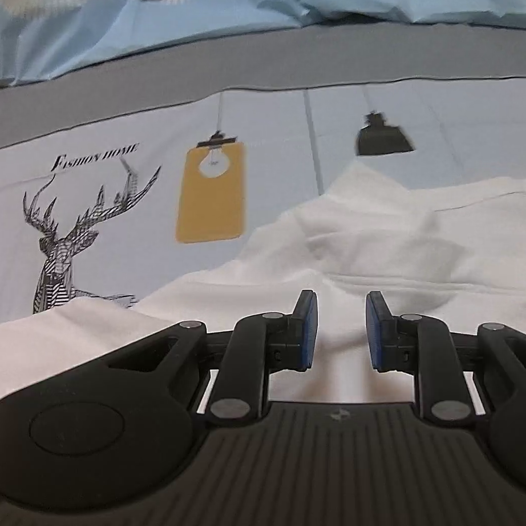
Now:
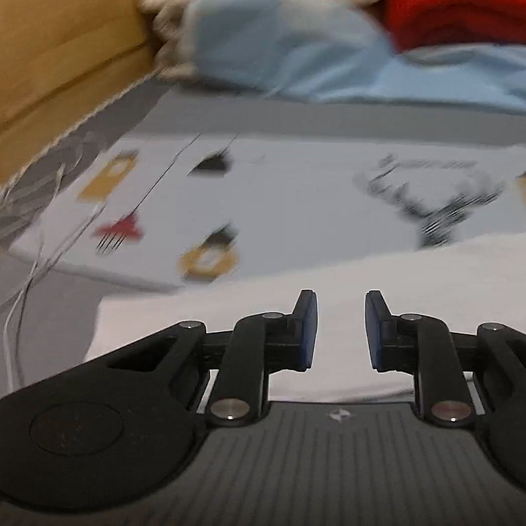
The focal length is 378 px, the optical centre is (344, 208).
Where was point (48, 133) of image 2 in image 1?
out of view
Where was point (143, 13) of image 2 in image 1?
out of view
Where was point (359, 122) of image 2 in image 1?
[63, 106]
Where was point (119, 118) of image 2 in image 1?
out of view
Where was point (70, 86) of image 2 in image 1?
out of view
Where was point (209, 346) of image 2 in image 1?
on the gripper
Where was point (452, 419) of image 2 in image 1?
on the gripper
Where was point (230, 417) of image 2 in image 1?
on the gripper
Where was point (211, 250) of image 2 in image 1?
out of view
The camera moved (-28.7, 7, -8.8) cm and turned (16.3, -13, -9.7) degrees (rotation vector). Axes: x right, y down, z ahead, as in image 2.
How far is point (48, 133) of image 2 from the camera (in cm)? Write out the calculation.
Same point in image 1: out of view, so can't triangulate
Estimated depth ≈ 56.9 cm
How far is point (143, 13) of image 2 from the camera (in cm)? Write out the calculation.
Same point in image 1: out of view, so can't triangulate
Estimated depth ≈ 79.1 cm
